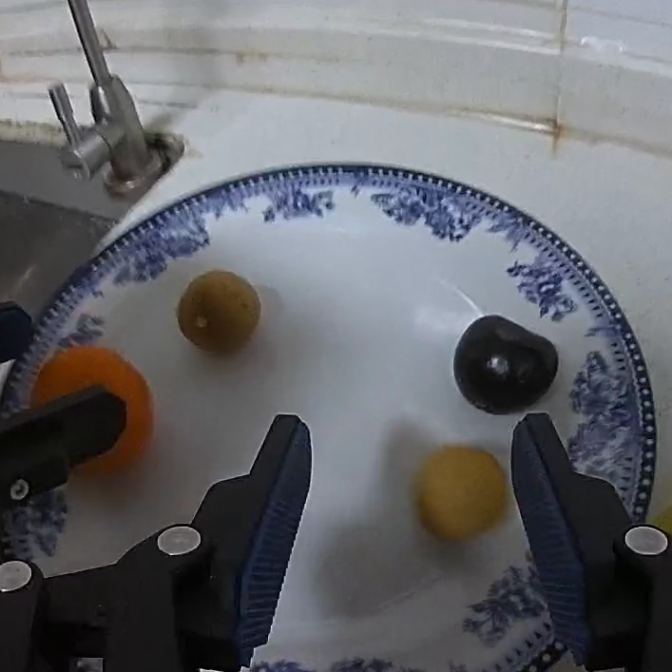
Would the NumPy slice img[:, img.shape[1] // 2:] include the part of the blue-patterned white plate seen at x=603, y=379? -> yes
Hit the dark plum seen at x=505, y=365 from its right side, as seen in the image: would it move toward the picture's middle? -> yes
If you edit the photo so the small yellow-brown fruit seen at x=460, y=490 and the orange seen at x=93, y=369 trade places, would the orange seen at x=93, y=369 then be on the right or left of the small yellow-brown fruit seen at x=460, y=490? -> right
For an observer opposite the camera and looking at it, does the orange seen at x=93, y=369 appear to the right of the brown round fruit seen at x=218, y=313? -> yes
Gust hitting the blue-patterned white plate seen at x=603, y=379 on its centre-facing side: would it move left or right in the photo? -> right
Split the photo with one vertical cut so the brown round fruit seen at x=218, y=313 and the small yellow-brown fruit seen at x=460, y=490 land in different parts: is the brown round fruit seen at x=218, y=313 in the right or left part? -> left
